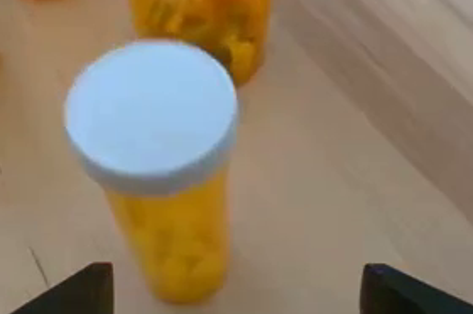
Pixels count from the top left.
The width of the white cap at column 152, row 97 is 2.6 centimetres.
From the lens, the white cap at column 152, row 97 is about 8.5 centimetres away.
